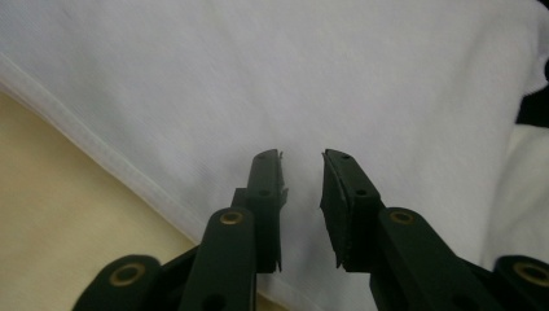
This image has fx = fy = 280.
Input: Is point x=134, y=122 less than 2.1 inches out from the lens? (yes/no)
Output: no
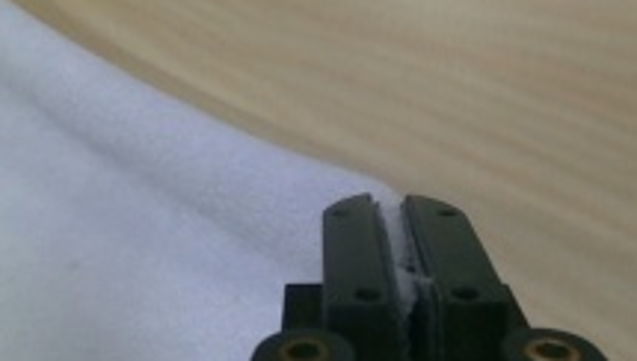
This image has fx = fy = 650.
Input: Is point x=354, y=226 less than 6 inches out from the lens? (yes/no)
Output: yes
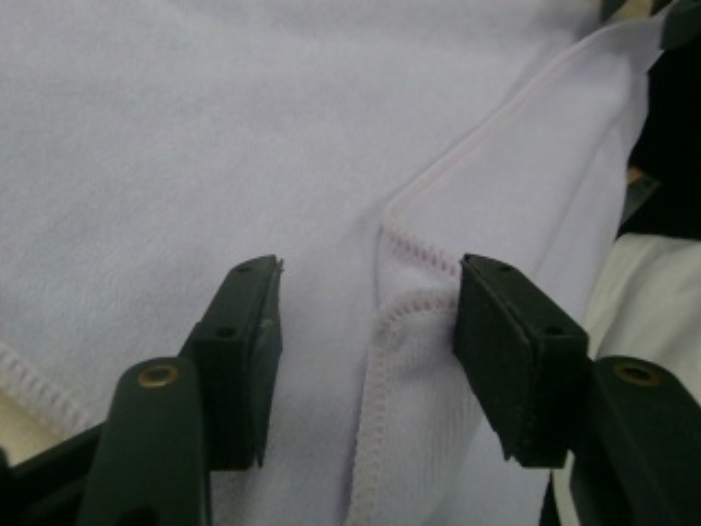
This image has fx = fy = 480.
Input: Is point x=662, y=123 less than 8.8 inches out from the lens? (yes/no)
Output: no
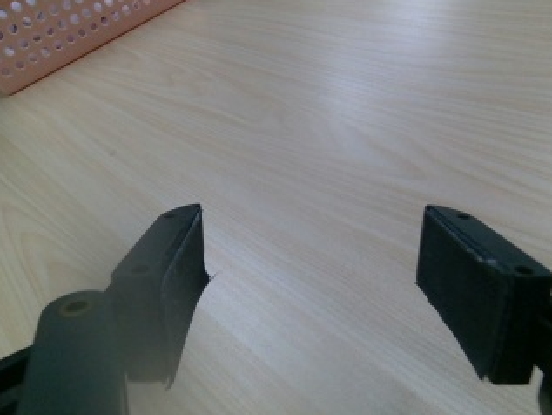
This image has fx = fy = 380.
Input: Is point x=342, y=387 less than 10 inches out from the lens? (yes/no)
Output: yes
